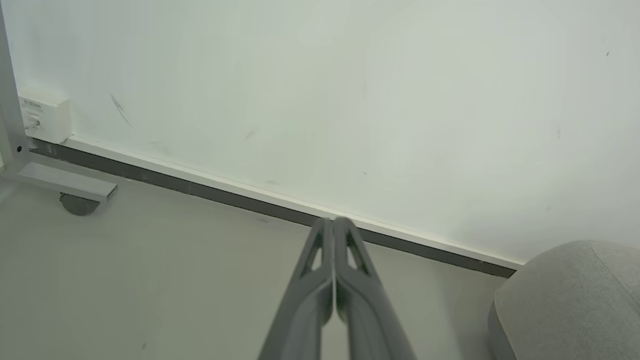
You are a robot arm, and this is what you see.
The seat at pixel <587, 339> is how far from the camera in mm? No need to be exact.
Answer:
447
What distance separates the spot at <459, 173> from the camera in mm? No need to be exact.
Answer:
734
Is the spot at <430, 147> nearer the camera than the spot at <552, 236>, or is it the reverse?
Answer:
spot at <430, 147>
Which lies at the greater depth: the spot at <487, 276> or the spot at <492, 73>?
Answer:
spot at <487, 276>
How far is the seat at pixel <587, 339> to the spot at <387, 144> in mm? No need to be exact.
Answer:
484
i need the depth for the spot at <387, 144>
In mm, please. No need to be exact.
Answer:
699
